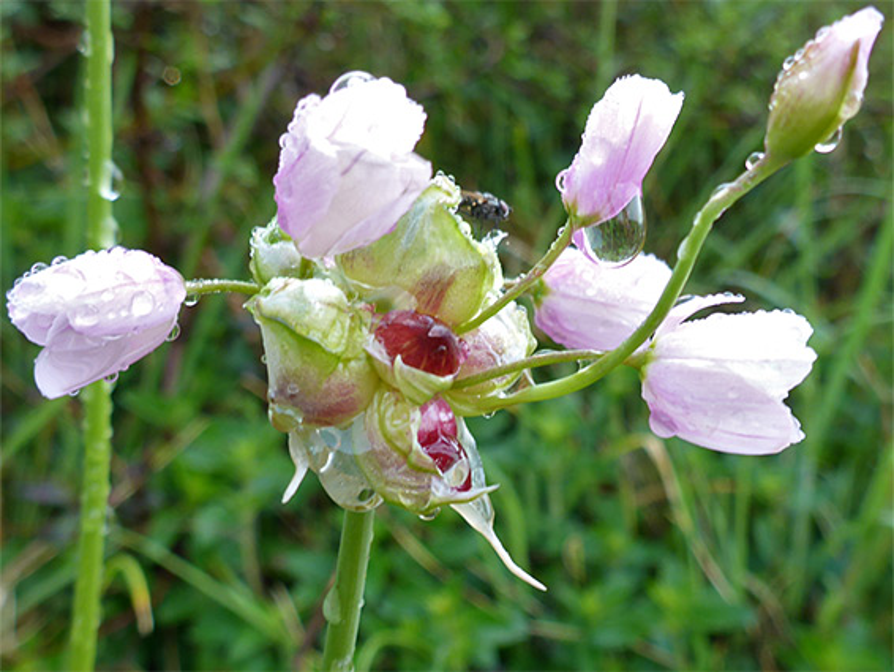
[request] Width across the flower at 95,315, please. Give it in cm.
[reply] about 0.8 cm
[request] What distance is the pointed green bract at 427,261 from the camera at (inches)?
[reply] about 3.6 in
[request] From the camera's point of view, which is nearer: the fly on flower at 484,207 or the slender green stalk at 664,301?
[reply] the slender green stalk
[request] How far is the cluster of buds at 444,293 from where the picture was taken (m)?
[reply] about 0.092 m
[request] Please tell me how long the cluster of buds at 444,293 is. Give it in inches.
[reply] about 2.1 in
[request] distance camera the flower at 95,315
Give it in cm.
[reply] about 8.8 cm
